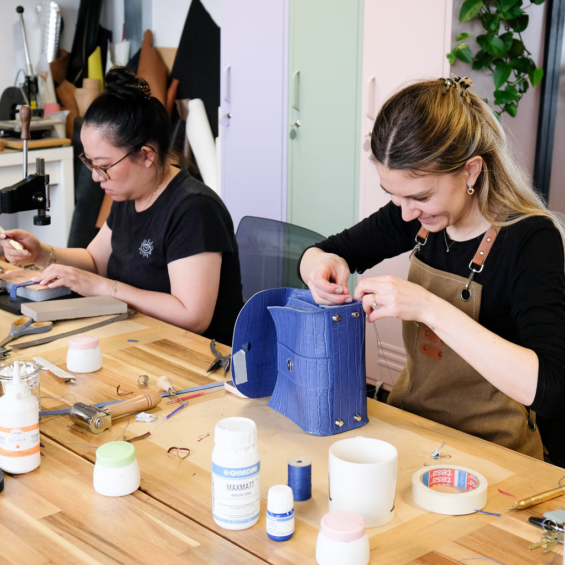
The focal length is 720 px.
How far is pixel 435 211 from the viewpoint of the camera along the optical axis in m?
1.45

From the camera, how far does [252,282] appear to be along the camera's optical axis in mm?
2301

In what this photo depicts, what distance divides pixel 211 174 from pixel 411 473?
9.64ft

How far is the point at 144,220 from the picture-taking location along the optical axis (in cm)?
216

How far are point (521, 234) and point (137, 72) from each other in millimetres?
3168

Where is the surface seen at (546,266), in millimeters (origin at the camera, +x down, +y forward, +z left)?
(-32, 1412, -518)

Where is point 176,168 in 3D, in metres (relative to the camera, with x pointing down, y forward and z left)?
(-0.35, 2.21, 0.33)

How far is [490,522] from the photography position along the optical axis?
1035mm

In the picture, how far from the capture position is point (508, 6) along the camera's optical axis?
8.63ft

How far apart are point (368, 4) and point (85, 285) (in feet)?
5.54

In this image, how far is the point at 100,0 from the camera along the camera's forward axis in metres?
4.43

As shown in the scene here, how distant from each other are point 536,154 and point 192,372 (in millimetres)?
2024

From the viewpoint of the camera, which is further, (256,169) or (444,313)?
(256,169)

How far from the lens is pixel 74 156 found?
431 centimetres

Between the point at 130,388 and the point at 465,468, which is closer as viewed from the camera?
the point at 465,468

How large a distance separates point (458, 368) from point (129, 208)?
1.19 meters

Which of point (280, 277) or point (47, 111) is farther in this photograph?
point (47, 111)

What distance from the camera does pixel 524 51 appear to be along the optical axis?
278cm

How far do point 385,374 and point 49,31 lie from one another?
294cm

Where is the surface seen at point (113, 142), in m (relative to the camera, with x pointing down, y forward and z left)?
(-0.40, 2.04, 0.48)

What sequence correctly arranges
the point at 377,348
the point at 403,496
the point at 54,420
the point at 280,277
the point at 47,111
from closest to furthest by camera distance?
the point at 403,496
the point at 54,420
the point at 280,277
the point at 377,348
the point at 47,111

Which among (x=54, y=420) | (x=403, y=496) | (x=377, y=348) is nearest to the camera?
(x=403, y=496)

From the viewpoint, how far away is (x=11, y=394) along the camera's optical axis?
3.71ft
